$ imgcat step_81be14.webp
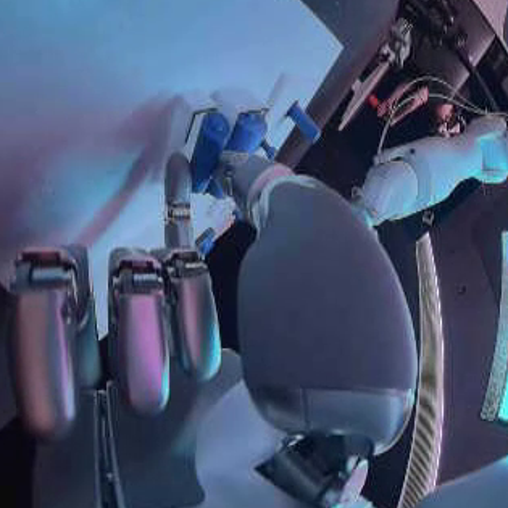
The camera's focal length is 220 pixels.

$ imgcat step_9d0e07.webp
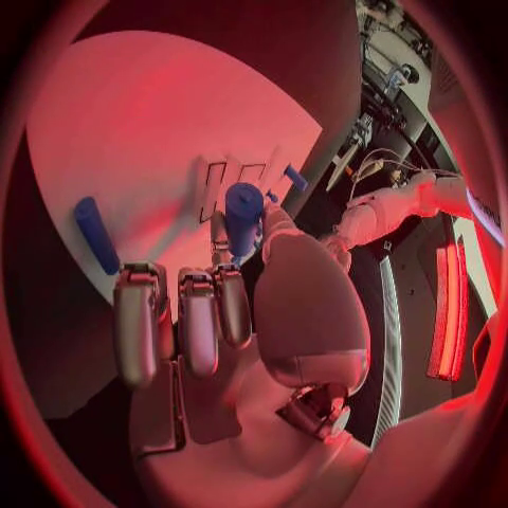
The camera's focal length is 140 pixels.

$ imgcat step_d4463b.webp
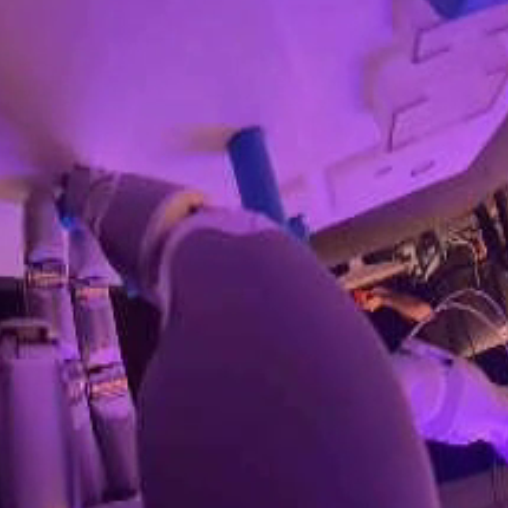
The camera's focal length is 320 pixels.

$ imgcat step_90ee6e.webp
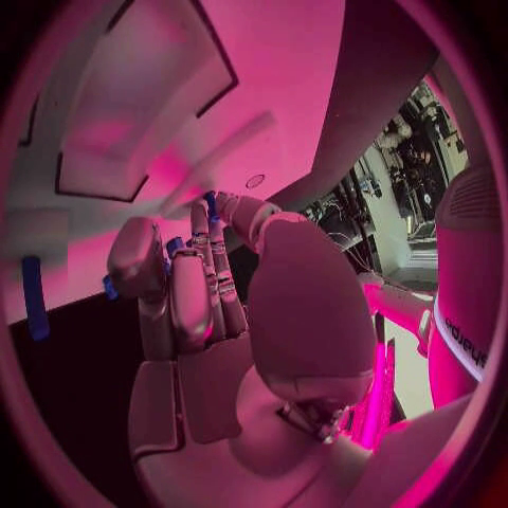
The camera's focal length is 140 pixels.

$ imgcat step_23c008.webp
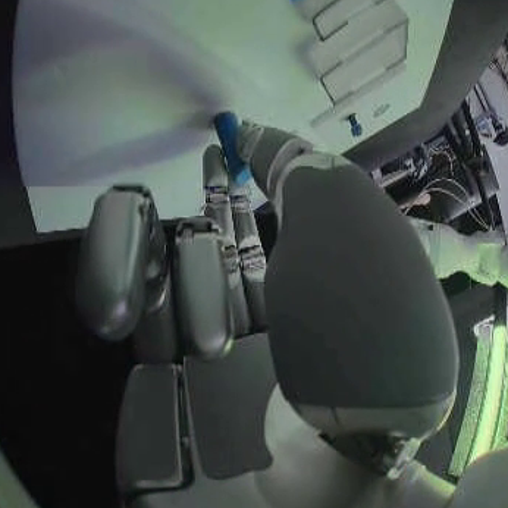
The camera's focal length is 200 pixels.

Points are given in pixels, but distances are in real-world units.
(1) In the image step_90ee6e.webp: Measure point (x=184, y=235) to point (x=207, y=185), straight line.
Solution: about 8.7 centimeters
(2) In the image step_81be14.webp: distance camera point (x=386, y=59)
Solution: about 112.0 centimeters
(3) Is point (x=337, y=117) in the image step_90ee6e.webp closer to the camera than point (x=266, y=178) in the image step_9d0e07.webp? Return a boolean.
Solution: true
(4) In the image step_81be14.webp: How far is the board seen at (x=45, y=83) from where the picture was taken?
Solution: about 3.9 centimeters
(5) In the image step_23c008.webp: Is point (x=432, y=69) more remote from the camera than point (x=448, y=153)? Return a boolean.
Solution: false
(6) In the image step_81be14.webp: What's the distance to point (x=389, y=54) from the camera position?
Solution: about 108.3 centimeters
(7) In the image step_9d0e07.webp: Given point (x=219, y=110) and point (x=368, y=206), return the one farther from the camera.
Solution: point (x=368, y=206)
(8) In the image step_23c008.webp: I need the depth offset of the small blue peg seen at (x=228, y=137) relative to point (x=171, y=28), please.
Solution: about 5.6 centimeters
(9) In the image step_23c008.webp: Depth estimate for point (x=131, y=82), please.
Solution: about 7.8 centimeters
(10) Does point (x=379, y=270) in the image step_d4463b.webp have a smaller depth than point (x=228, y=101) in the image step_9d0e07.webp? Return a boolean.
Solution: false
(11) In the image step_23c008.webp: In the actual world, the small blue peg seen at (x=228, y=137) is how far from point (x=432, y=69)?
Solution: about 25.4 centimeters
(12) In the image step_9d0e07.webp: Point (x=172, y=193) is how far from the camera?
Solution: about 10.7 centimeters
